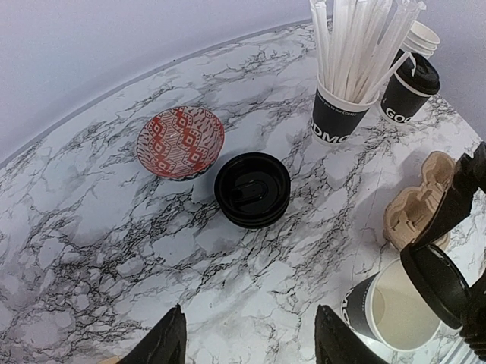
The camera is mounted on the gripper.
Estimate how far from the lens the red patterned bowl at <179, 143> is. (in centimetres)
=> 36.9 cm
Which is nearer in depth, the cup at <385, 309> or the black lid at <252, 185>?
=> the cup
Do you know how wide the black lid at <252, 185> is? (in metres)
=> 0.088 m
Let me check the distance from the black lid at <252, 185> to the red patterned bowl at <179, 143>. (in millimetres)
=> 135 mm
